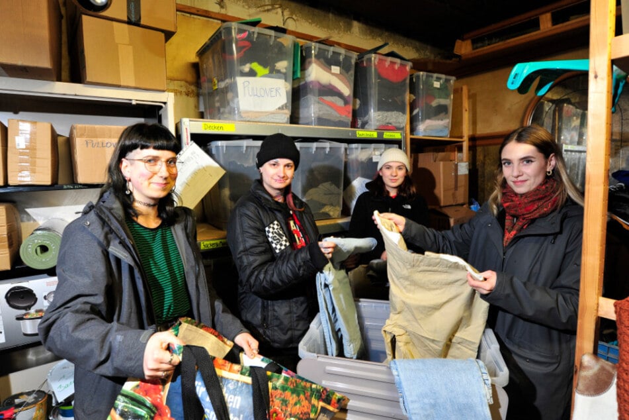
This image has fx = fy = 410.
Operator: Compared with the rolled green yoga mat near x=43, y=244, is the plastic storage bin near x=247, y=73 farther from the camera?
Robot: Yes.
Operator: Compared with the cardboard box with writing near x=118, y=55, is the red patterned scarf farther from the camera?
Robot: No.
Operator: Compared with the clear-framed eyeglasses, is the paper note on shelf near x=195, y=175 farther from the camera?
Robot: Yes.
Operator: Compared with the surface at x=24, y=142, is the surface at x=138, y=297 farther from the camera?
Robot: No.
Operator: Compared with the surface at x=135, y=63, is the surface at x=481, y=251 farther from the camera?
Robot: No.
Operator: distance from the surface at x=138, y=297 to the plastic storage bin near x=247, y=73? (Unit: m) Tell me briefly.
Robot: Roughly 1.14 m in a straight line.
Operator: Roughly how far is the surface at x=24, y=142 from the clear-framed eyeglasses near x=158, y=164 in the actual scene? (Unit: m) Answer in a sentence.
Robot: The distance is about 0.65 m.
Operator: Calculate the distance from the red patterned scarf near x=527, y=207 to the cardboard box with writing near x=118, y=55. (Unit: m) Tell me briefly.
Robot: Best guess: 1.52 m.
